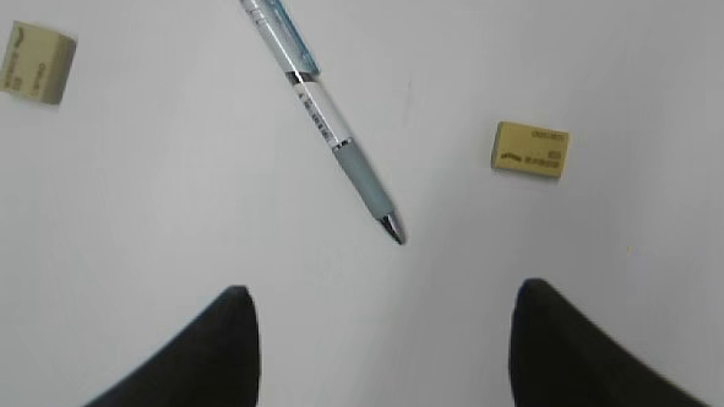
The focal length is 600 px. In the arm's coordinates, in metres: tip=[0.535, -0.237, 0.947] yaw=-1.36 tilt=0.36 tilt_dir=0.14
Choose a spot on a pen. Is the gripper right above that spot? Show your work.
Pen: at (267, 15)
Spot straight below the gripper: (372, 235)
Error right in the picture ≈ -0.046 m
Error up in the picture ≈ 0.101 m
Picture right, in the arm's axes = (cos(yaw), sin(yaw)) = (cos(-1.36), sin(-1.36)) = (0.209, -0.978)
Picture up, in the arm's axes = (-sin(yaw), cos(yaw)) = (0.978, 0.209)
Move = error right × picture right + error up × picture up = -0.046 × (0.209, -0.978) + 0.101 × (0.978, 0.209) = (0.089, 0.066) m
Goal = tip + move = (0.535, -0.237) + (0.089, 0.066) = (0.624, -0.171) m
Distance to move = √(0.089² + 0.066²) = 0.111 m
Lined up (within 0.02 m)? 0.111 ≥ 0.02, so no
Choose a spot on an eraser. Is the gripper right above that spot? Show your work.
Eraser: at (39, 54)
Spot straight below the gripper: (372, 235)
Error right in the picture ≈ -0.144 m
Error up in the picture ≈ 0.083 m
Picture right, in the arm's axes = (cos(yaw), sin(yaw)) = (cos(-1.36), sin(-1.36)) = (0.209, -0.978)
Picture up, in the arm's axes = (-sin(yaw), cos(yaw)) = (0.978, 0.209)
Move = error right × picture right + error up × picture up = -0.144 × (0.209, -0.978) + 0.083 × (0.978, 0.209) = (0.051, 0.158) m
Goal = tip + move = (0.535, -0.237) + (0.051, 0.158) = (0.586, -0.079) m
Distance to move = √(0.051² + 0.158²) = 0.166 m
Lined up (within 0.02 m)? 0.166 ≥ 0.02, so no
